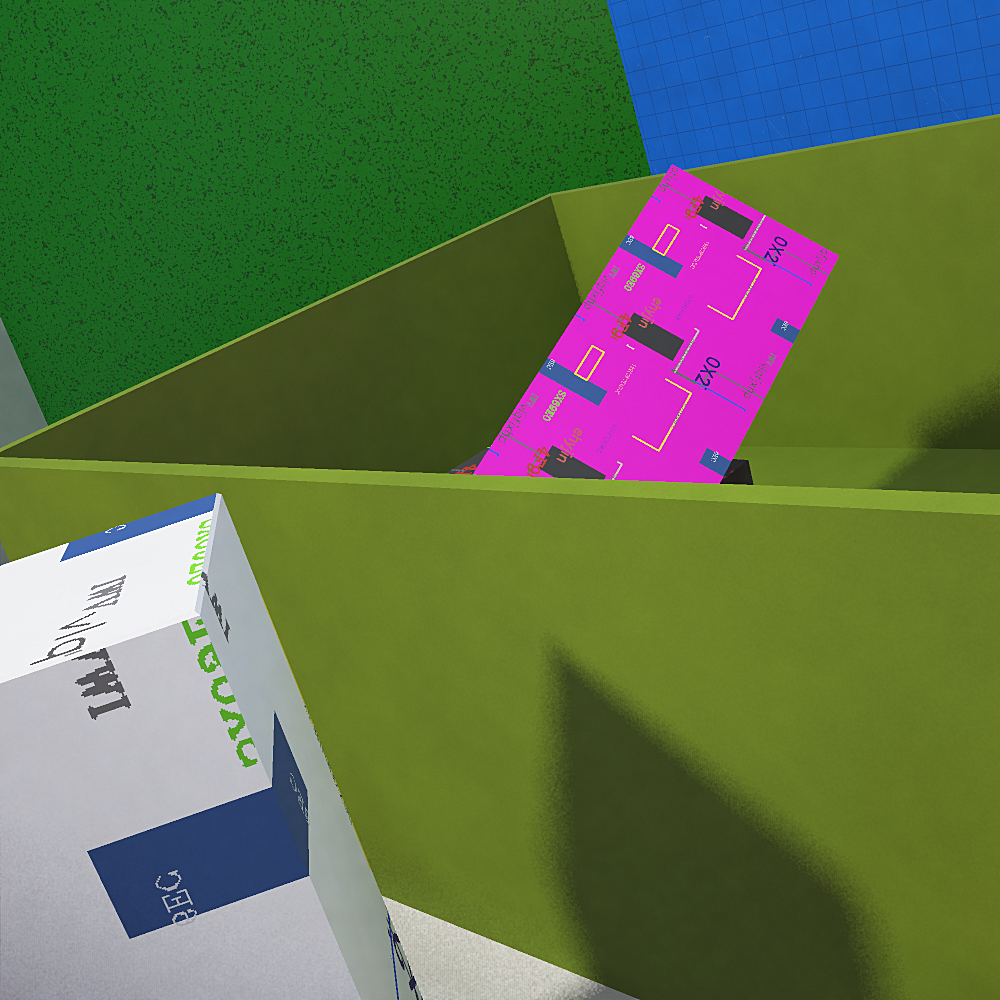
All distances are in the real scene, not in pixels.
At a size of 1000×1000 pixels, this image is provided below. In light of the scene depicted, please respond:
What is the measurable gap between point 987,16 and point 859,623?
2.758 feet

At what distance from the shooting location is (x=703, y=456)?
45.8 cm

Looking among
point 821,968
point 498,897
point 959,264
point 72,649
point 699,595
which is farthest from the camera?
point 959,264

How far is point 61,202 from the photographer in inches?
161.90

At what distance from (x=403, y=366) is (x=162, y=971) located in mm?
509

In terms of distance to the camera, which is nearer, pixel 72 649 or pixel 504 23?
pixel 72 649

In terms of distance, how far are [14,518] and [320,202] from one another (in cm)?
348.6

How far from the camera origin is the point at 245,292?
13.419ft

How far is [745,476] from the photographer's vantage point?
59.9 centimetres

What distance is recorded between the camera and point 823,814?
1.002 feet

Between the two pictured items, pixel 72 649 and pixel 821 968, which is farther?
pixel 821 968

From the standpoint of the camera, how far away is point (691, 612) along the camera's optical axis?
0.305 m

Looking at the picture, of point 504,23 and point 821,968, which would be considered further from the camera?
point 504,23

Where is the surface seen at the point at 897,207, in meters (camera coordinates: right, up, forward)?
(0.198, 0.146, 0.657)

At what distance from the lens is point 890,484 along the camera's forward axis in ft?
2.226

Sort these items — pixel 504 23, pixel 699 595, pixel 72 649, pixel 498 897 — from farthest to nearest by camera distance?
pixel 504 23
pixel 498 897
pixel 699 595
pixel 72 649

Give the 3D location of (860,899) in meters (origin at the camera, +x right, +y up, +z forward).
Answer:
(0.085, -0.094, 0.310)

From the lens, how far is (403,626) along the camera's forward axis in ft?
1.285

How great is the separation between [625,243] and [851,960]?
0.272 meters

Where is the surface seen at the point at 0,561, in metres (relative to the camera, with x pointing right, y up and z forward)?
(-1.559, -0.192, 4.118)

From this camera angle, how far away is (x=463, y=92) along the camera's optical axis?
145.23 inches

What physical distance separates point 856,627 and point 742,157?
98.4 cm

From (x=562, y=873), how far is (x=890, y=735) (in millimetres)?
144
